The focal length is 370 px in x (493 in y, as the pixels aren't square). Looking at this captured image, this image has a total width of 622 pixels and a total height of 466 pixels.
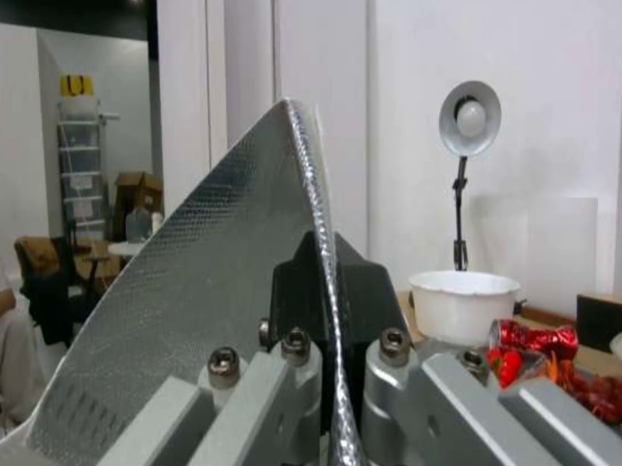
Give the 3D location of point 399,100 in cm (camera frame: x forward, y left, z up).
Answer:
(141.5, -33.4, 37.5)

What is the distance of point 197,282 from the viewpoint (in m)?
0.173

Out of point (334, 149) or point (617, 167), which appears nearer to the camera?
point (617, 167)

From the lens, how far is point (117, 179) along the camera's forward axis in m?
4.247

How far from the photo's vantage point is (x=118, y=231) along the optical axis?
13.033 ft

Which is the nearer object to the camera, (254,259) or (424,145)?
(254,259)

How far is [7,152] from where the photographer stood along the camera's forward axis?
2.868 meters

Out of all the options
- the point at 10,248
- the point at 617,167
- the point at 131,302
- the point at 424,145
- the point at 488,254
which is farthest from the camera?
the point at 10,248

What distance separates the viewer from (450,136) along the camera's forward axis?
2.699ft

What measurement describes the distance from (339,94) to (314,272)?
1406mm

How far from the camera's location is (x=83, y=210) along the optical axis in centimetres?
345.6

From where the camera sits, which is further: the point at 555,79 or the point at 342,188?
the point at 342,188

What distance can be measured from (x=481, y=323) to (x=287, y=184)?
67.7cm

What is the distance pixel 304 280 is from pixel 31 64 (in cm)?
382.2

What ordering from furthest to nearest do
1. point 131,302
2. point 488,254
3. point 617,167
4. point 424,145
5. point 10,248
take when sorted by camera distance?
point 10,248 → point 424,145 → point 488,254 → point 617,167 → point 131,302

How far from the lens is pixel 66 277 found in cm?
217.7

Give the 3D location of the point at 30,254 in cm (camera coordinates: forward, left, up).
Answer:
(214.7, 172.7, -10.1)

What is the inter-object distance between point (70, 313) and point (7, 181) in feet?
4.564

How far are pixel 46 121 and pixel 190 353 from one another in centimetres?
376.8

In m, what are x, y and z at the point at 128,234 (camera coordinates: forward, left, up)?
(2.593, 1.328, -0.011)

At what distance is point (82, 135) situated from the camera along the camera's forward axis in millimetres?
3435

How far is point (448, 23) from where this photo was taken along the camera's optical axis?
46.70 inches

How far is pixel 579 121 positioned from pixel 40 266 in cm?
263.4
